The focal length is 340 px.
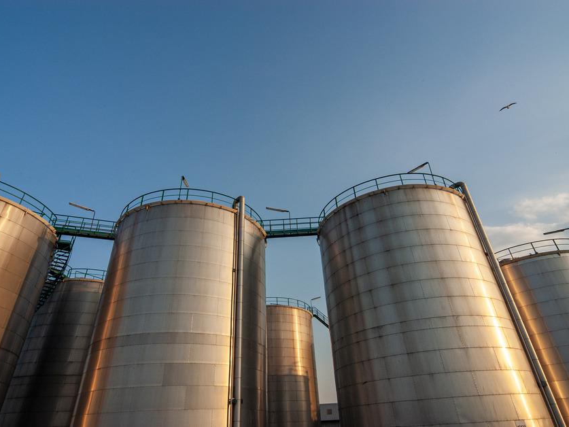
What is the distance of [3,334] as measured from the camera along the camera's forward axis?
17.1 metres

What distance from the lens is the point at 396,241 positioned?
56.7 ft

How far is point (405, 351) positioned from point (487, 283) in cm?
539

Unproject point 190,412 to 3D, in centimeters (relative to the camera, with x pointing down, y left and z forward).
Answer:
(803, 381, 1388)

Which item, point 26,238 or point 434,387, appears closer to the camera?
point 434,387

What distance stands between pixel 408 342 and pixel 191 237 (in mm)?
11517

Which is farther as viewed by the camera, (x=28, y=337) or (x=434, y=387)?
(x=28, y=337)

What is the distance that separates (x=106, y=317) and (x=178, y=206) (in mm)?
6541

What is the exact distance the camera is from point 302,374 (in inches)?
1301

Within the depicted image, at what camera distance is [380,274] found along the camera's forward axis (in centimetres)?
1693

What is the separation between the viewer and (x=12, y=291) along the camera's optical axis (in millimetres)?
17919

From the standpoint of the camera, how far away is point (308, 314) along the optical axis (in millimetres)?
37984

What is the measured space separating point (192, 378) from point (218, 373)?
1.15 metres

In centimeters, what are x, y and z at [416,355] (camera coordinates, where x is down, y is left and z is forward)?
(595, -553, 1449)

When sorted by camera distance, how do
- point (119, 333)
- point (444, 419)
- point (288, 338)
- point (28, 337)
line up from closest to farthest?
point (444, 419) < point (119, 333) < point (28, 337) < point (288, 338)

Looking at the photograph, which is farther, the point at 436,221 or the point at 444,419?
the point at 436,221

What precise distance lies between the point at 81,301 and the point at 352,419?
72.6 ft

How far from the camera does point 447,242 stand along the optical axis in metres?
17.1

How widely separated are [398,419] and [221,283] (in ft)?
31.9

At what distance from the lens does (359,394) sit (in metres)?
15.8

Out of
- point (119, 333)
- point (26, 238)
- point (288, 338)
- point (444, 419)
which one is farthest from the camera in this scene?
point (288, 338)

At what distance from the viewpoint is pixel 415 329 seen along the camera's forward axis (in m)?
15.0

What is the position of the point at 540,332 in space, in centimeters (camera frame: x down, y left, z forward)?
(673, -1447, 1962)
